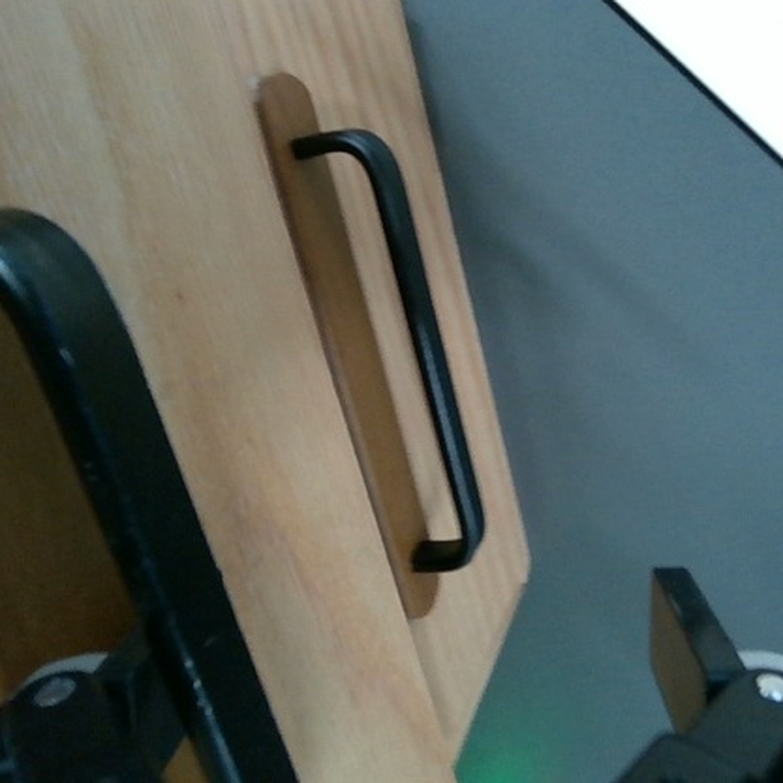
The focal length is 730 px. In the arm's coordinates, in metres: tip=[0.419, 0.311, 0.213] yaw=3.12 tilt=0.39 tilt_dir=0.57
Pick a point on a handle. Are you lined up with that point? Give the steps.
Handle: pixel (14, 252)
Going straight down, the gripper lands at: (609, 288)
Gap right in the picture ≈ -0.048 m
Gap up in the picture ≈ 0.079 m
Picture right, in the arm's axes = (cos(yaw), sin(yaw)) = (cos(3.12), sin(3.12)) = (-1.000, 0.022)
Picture up, in the arm's axes = (-sin(yaw), cos(yaw)) = (-0.022, -1.000)
Move = gap right × picture right + gap up × picture up = -0.048 × (-1.000, 0.022) + 0.079 × (-0.022, -1.000) = (0.046, -0.080) m
Goal = tip + move = (0.419, 0.311) + (0.046, -0.080) = (0.465, 0.231) m
Distance to move = √(0.046² + (-0.080)²) = 0.092 m
Lined up (within 0.02 m)? 0.092 ≥ 0.02, so no
